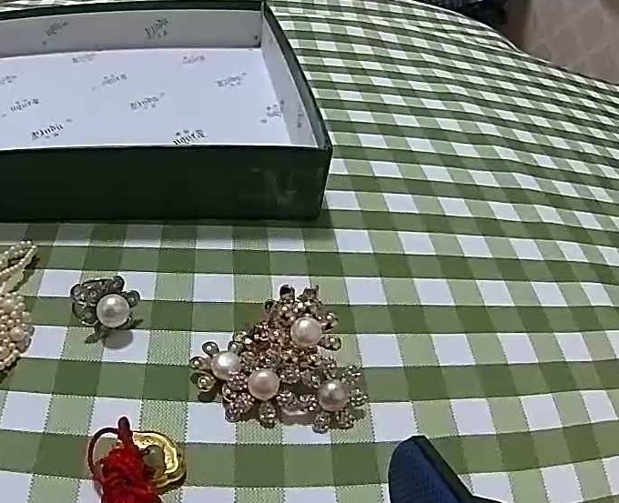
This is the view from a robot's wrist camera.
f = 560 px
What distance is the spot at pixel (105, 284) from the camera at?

18.6 cm

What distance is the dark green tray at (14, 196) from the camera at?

20.7 cm

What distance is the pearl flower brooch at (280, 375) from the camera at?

16.6 cm

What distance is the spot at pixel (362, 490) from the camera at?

15.2 cm

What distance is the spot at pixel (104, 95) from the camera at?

31.1 cm

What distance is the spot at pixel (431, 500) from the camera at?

9.7 cm

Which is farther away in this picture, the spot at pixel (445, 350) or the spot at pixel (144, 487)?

the spot at pixel (445, 350)

